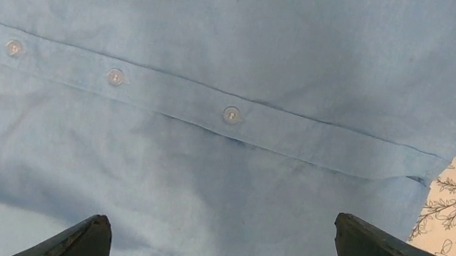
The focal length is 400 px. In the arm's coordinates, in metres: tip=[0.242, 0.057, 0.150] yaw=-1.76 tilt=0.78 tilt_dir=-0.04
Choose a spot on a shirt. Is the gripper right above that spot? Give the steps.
Shirt: at (186, 91)
Where the gripper would land: (254, 178)
Error right in the image: about -0.049 m
Error up in the image: about 0.063 m
Image right, in the arm's axes = (cos(yaw), sin(yaw)) = (cos(-1.76), sin(-1.76)) = (-0.188, -0.982)
Image up, in the arm's axes = (-sin(yaw), cos(yaw)) = (0.982, -0.188)
Move = error right * image right + error up * image up = -0.049 * (-0.188, -0.982) + 0.063 * (0.982, -0.188) = (0.071, 0.036) m
Target = tip + move = (0.242, 0.057) + (0.071, 0.036) = (0.313, 0.093) m
Distance to move = sqrt(0.071^2 + 0.036^2) = 0.080 m
Lined up (within 0.02 m)? 0.080 >= 0.02, so no
